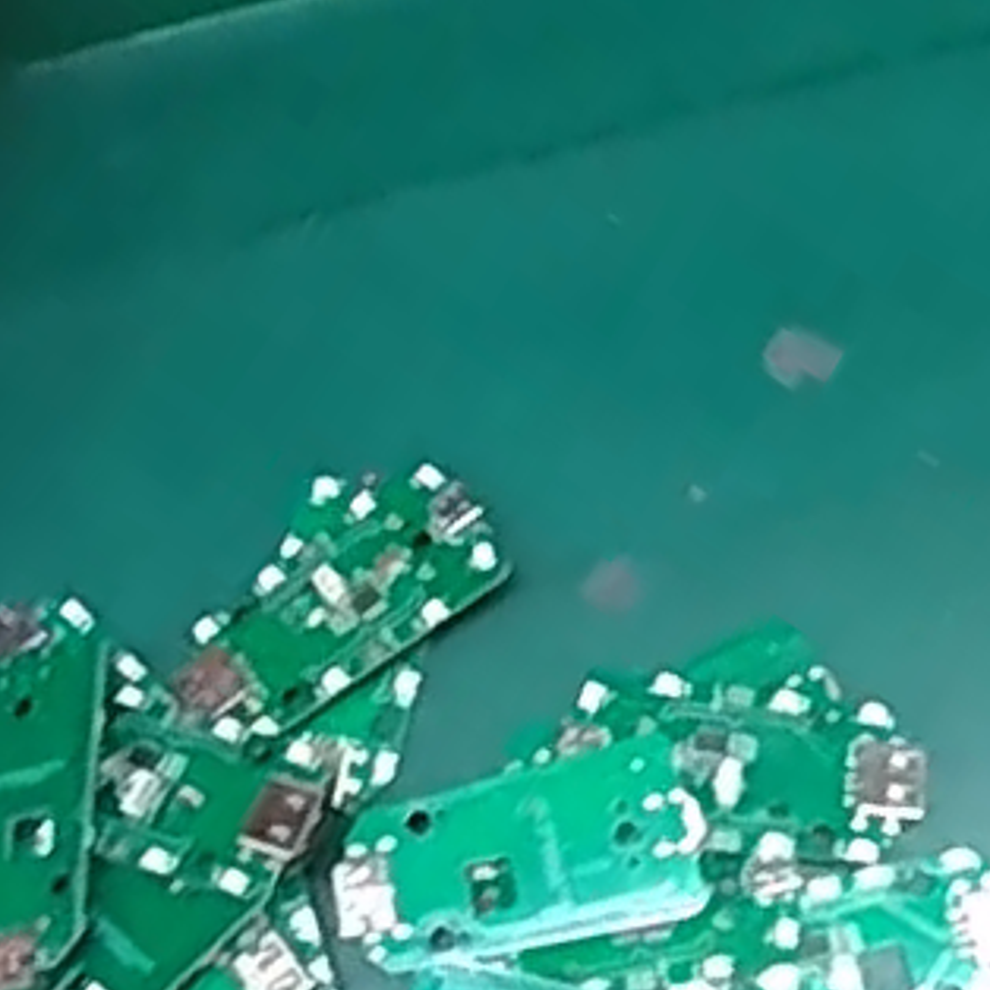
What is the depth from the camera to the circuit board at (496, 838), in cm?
31.8
